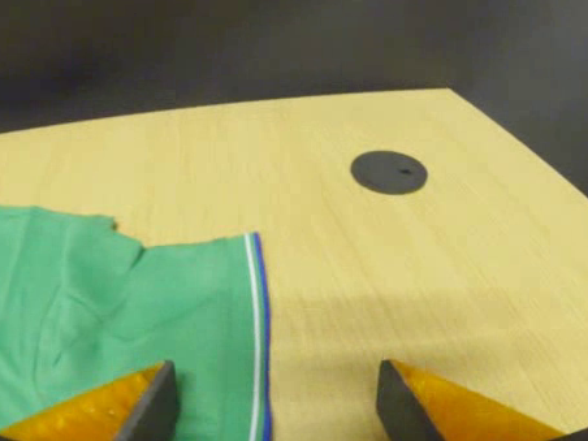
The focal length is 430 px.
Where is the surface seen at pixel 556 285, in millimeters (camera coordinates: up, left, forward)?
(-44, -146, 197)

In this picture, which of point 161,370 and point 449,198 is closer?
point 161,370

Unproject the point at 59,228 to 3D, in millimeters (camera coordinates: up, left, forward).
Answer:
(-8, 138, 218)

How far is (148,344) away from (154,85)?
0.919 ft

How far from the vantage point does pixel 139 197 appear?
0.25 m

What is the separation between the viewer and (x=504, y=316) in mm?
185

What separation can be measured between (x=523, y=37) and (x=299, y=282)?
1.146ft

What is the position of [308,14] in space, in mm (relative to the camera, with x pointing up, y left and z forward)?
(202, -14, 321)

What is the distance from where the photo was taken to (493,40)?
34.0 centimetres

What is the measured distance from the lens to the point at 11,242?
0.676 feet

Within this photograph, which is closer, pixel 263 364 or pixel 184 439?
pixel 184 439

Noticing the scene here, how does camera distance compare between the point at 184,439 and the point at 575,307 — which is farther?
the point at 575,307

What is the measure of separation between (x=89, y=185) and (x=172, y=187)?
63mm

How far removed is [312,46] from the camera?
34.5 centimetres

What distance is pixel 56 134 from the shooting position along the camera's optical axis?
1.056 feet

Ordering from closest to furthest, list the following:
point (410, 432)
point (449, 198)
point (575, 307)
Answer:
point (410, 432), point (575, 307), point (449, 198)

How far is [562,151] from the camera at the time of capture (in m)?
0.40

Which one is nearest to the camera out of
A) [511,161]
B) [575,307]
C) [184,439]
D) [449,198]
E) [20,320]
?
[184,439]

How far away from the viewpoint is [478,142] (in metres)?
0.31

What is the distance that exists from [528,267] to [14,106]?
0.46 metres

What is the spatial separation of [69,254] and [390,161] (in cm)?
21.8

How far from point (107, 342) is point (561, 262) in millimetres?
248

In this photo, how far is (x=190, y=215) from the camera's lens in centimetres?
24.0
